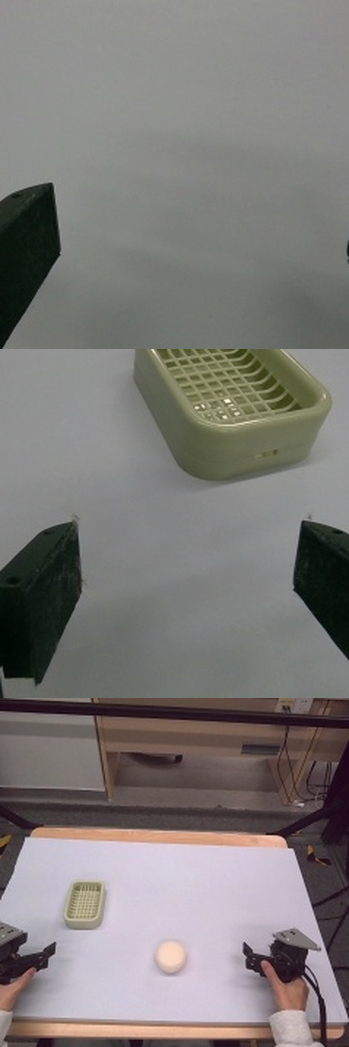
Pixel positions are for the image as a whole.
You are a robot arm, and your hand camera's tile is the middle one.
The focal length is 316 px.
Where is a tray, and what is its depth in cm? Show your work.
Position in the image: (233, 407)
Opposite edges: (151, 414), (326, 414)
Size in pixels = 326 - 151 = 175 px
Real size ~ 9.7 cm
Distance = focal length * real size / size in pixels = 316 * 9.7 / 175 = 17.5 cm
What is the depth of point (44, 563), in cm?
7.4
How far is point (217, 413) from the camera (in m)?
0.181
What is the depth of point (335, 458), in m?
0.187
